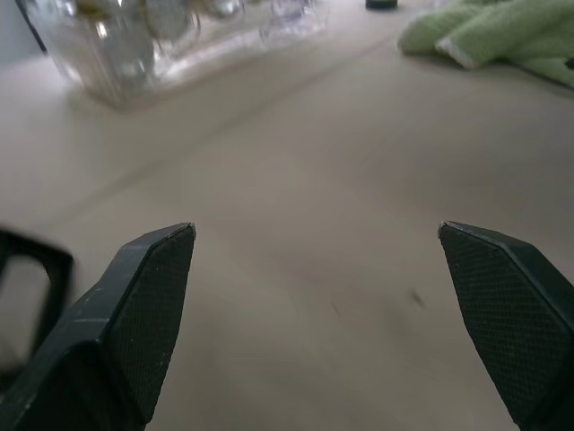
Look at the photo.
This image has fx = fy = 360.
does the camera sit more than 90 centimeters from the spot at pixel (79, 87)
nope
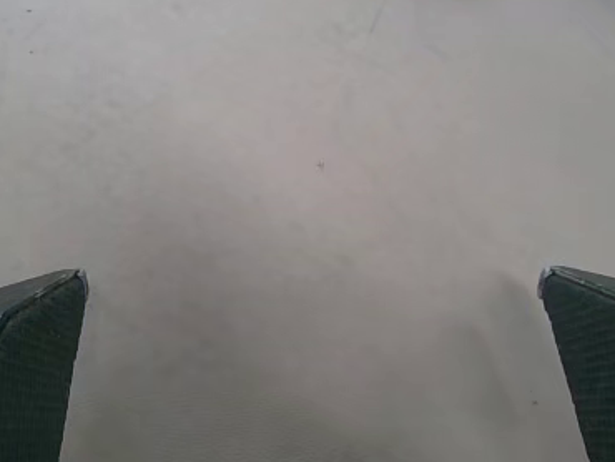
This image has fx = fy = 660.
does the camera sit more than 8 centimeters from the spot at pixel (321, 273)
yep
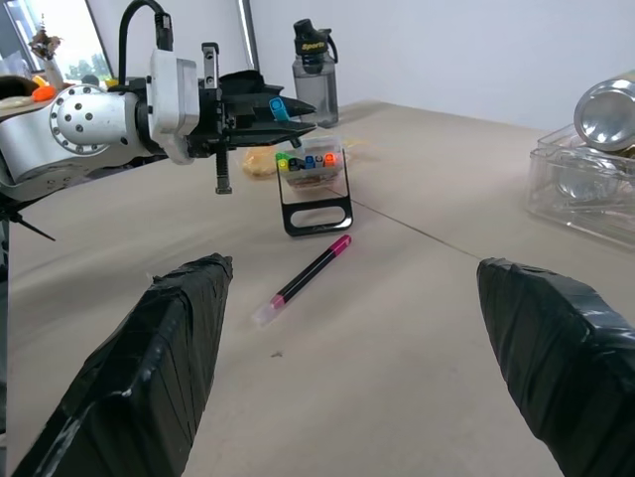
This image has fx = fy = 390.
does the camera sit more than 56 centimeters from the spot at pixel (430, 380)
nope
